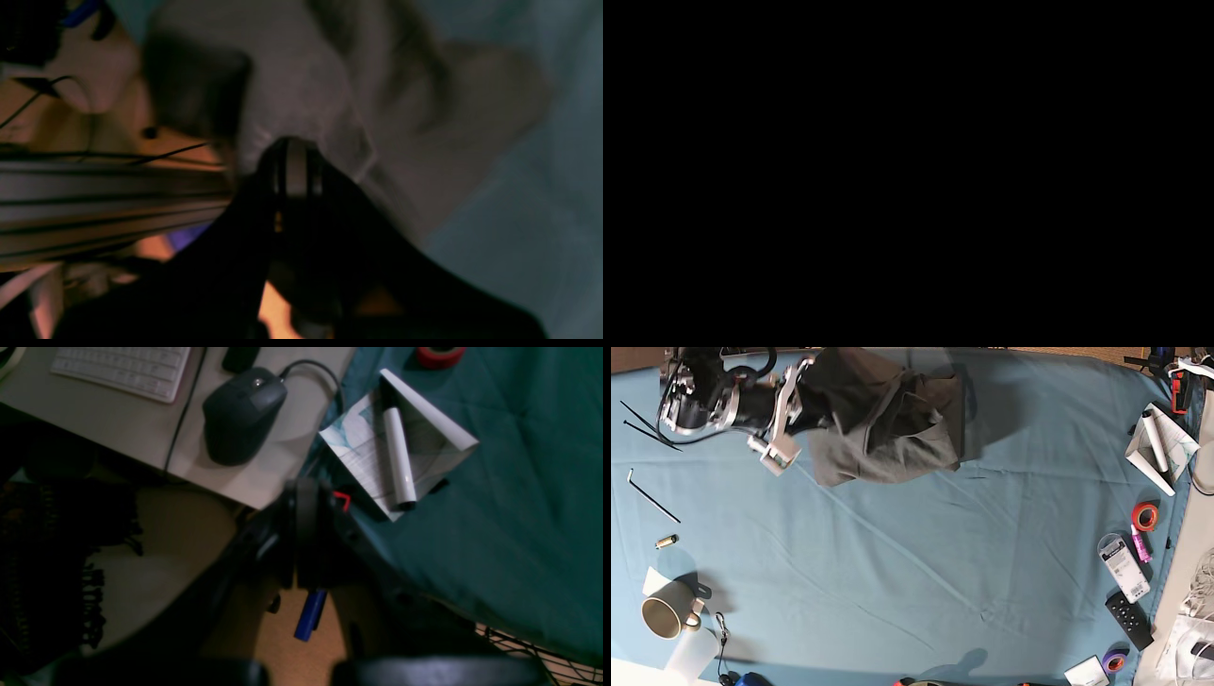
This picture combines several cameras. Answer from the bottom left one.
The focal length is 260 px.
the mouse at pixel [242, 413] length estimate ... 11.7 centimetres
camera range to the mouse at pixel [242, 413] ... 26.5 centimetres
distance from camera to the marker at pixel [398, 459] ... 24.4 centimetres
